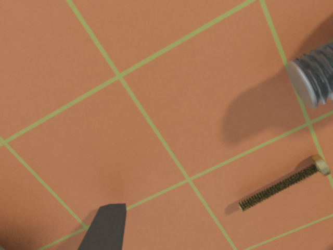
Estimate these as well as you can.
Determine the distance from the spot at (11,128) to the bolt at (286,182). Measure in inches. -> 3.6 inches
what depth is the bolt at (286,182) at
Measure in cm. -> 10.5 centimeters
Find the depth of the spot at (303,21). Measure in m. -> 0.085 meters
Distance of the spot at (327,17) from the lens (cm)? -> 8.5 centimeters
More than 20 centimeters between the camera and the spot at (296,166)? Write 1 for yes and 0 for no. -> 0
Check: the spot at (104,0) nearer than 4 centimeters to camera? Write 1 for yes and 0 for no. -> 0
